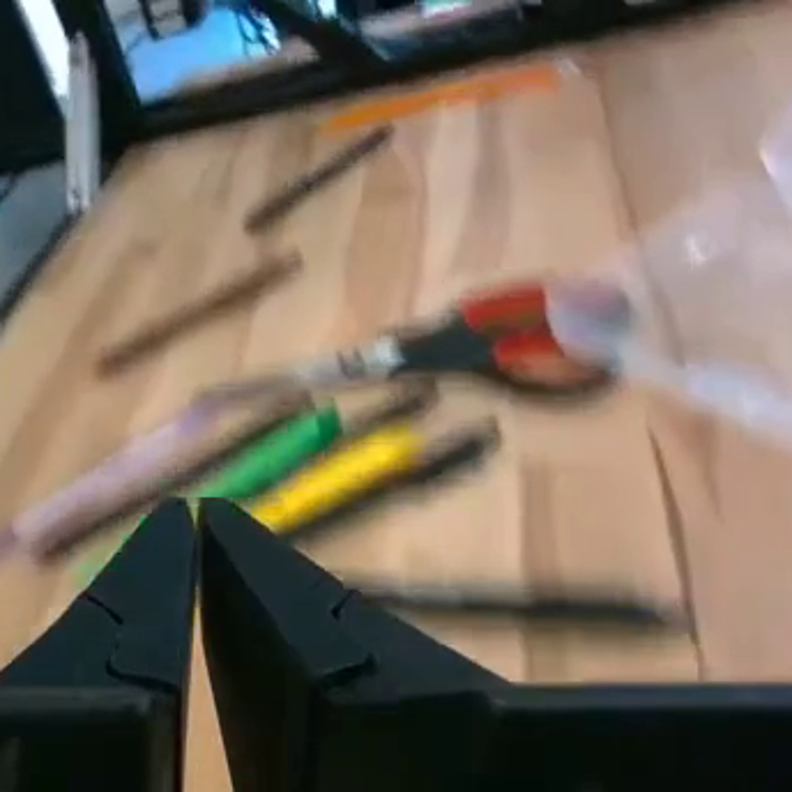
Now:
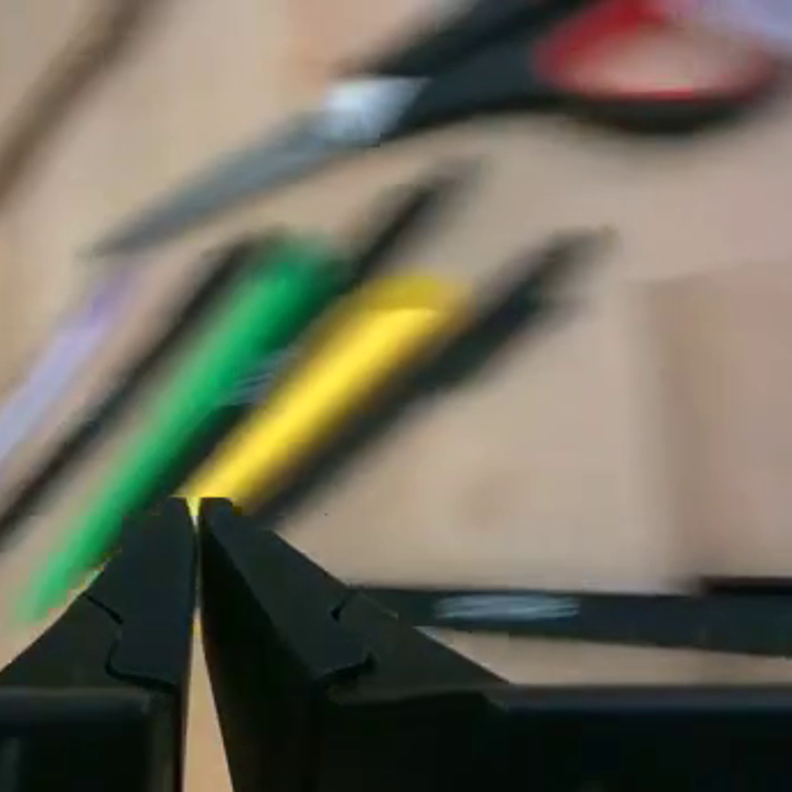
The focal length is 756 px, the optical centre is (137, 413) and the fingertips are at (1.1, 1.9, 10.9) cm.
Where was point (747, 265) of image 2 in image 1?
[578, 463]
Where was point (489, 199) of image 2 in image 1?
[439, 410]
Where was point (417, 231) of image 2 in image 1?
[397, 418]
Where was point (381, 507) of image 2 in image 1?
[352, 548]
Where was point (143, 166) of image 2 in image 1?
[228, 363]
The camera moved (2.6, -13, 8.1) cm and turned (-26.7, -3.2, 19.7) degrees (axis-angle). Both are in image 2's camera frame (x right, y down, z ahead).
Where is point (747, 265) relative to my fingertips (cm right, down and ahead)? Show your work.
In image 1: (578, 463)
Lens distortion: small
Corrected for the turn = (578, 463) rotated by (26.7, 3.2, -19.7) degrees = (625, -102)
Disparity in y = -102 - 265 = -367 px
Pixels from centre = -102 - 413 = -515 px
Depth = (focal length * move down - pixels from centre * move ahead) / disparity = (756 * (-13) - (-515) * 8.1) / (-367) = (-9828 - (-4171.5)) / (-367) = -5656.5 / (-367) = 15.4 cm
Right of the camera ~ 12.6 cm
Down from the camera ~ -3.0 cm
From the fingertips = (right, down, depth) - fingertips = (12.6, -3.0, 15.4) - (1.1, 1.9, 10.9) = (11.5, -4.9, 4.5) cm
Between the fingers? no
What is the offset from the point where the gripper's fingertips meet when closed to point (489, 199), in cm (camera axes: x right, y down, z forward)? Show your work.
In image 1: (439, 410)
Lens distortion: small
Corrected for the turn = (439, 410) rotated by (26.7, 3.2, -19.7) degrees = (452, -107)
Disparity in y = -107 - 199 = -306 px
Pixels from centre = -107 - 413 = -520 px
Depth = (focal length * move down - pixels from centre * move ahead) / disparity = (756 * (-13) - (-520) * 8.1) / (-306) = (-9828 - (-4212)) / (-306) = -5616 / (-306) = 18.4 cm
Right of the camera = (x - centre x) * depth / focal length = (489 - 137) * 18.4 / 756 = 8.6 cm
Down from the camera = (y - centre y) * depth / focal length = (199 - 413) * 18.4 / 756 = -5.2 cm
From the fingertips = (right, down, depth) - fingertips = (8.6, -5.2, 18.4) - (1.1, 1.9, 10.9) = (7.5, -7.1, 7.5) cm
Between the fingers? no
